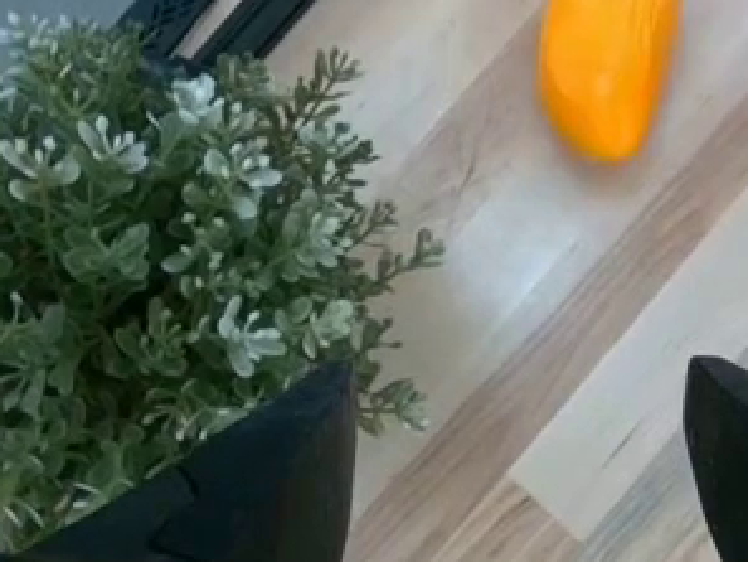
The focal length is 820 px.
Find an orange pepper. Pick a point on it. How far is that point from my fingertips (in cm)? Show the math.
Where the fingertips would meet: at (519, 398), depth ≈ 11.0 cm
Orange pepper: at (613, 16), depth ≈ 34.2 cm
Ahead = object depth - fingertip depth = 34.2 - 11.0 = 23.2 cm
Right of the fingertips ≈ 6.1 cm
Down from the fingertips ≈ -11.9 cm
Distance = √(ahead² + right² + down²) = √(23.2² + 6.1² + (-11.9)²) = 26.8 cm
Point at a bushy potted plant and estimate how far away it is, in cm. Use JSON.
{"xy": [114, 233], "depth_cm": 20.4}
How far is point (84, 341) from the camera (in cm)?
21.1
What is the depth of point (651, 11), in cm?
34.3
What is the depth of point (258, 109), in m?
0.243
